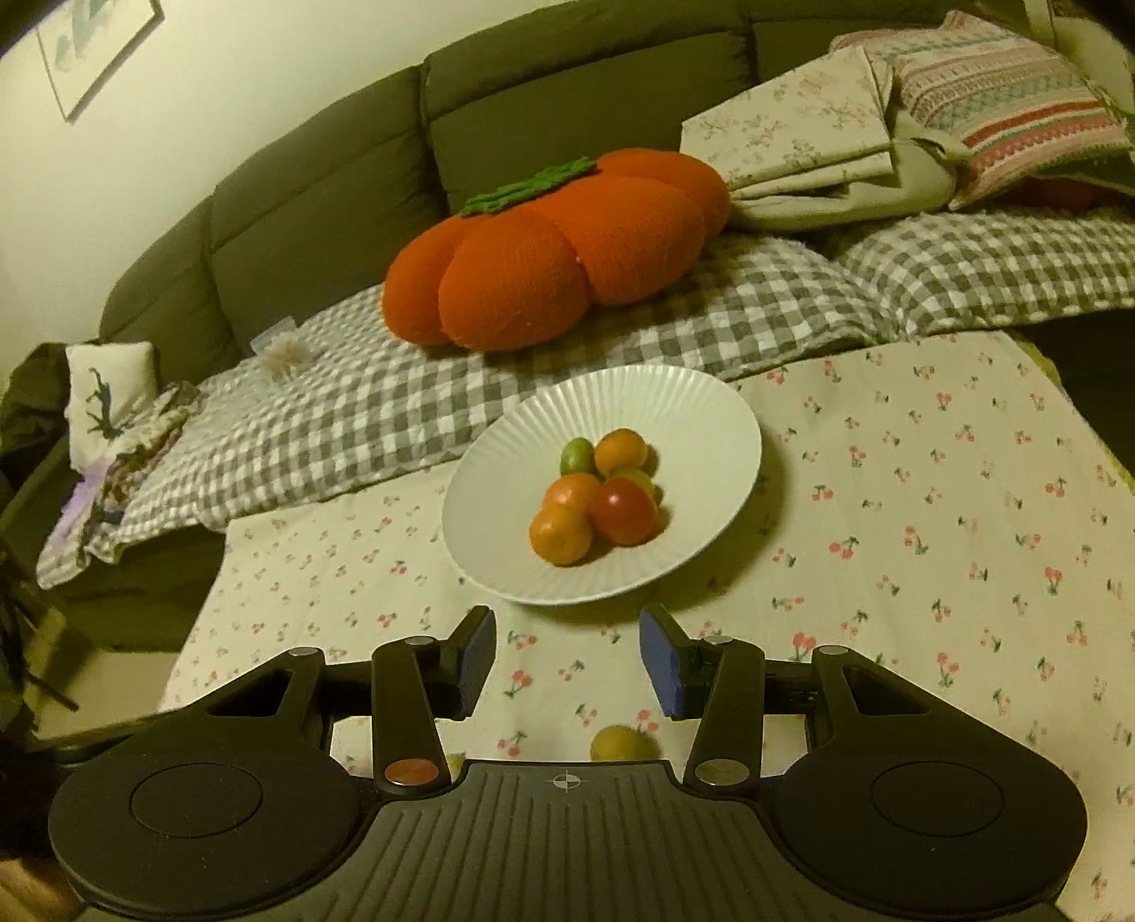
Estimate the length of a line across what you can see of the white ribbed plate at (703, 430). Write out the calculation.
Actual size ≈ 20.8 cm
Opposite edges: (444, 542), (758, 425)
Size in pixels = sqrt((758 - 444)^2 + (542 - 425)^2) = 335 px
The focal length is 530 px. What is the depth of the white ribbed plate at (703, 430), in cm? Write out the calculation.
Distance = focal length * actual size / size in pixels = 530 * 20.8 / 335 = 32.9 cm
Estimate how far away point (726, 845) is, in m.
0.04
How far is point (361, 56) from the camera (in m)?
0.78
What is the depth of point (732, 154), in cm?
52.1
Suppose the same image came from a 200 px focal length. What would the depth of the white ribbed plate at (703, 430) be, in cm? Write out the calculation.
Distance = focal length * actual size / size in pixels = 200 * 20.8 / 335 = 12.4 cm
